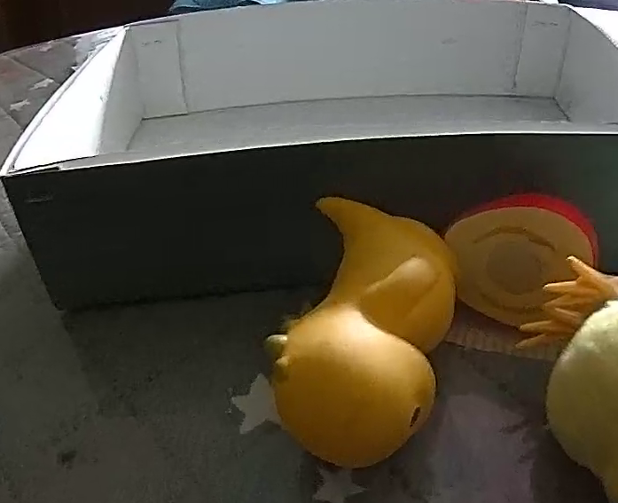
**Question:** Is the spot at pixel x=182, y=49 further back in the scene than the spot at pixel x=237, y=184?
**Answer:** yes

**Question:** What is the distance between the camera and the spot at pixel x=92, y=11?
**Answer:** About 224.5 cm from the camera.

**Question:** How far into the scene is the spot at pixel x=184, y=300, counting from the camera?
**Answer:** Roughly 26.9 cm.

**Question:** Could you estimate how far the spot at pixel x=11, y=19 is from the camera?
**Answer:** I'd estimate 218.6 cm.

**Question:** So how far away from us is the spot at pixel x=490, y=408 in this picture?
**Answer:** 20.6 cm from the camera.

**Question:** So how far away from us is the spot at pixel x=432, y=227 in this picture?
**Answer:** Somewhere near 24.4 cm.

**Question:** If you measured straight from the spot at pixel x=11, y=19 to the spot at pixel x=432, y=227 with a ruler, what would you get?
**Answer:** Just about 243.5 cm.

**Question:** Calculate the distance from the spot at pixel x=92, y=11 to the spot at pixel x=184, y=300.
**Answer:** 231.1 cm or so.

